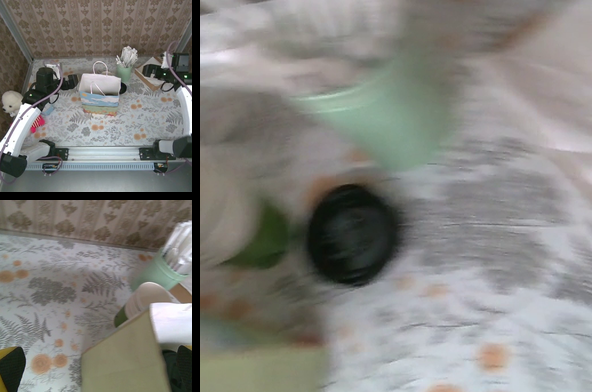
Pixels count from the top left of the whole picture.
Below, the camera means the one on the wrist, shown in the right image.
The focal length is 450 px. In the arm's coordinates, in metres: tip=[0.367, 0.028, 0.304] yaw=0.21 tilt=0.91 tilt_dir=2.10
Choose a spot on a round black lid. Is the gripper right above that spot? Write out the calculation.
Round black lid: pixel (352, 234)
Spot straight below the gripper: (516, 344)
Offset right in the image ≈ -0.128 m
Offset up in the image ≈ 0.094 m
Image right, in the arm's axes = (cos(yaw), sin(yaw)) = (cos(0.21), sin(0.21)) = (0.978, 0.208)
Image up, in the arm's axes = (-sin(yaw), cos(yaw)) = (-0.208, 0.978)
Move = offset right · image right + offset up · image up = -0.128 · (0.978, 0.208) + 0.094 · (-0.208, 0.978) = (-0.145, 0.065) m
Target = tip + move = (0.367, 0.028) + (-0.145, 0.065) = (0.222, 0.093) m
Distance to move = √((-0.145)² + 0.065²) = 0.159 m
Lined up (within 0.02 m)? 0.159 ≥ 0.02, so no
